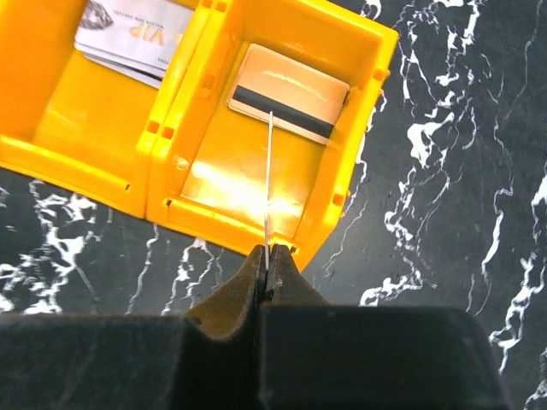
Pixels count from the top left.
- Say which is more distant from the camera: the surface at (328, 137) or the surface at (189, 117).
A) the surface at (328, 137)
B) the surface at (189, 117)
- A
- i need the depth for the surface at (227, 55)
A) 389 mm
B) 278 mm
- B
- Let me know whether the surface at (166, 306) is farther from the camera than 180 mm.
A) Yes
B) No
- A
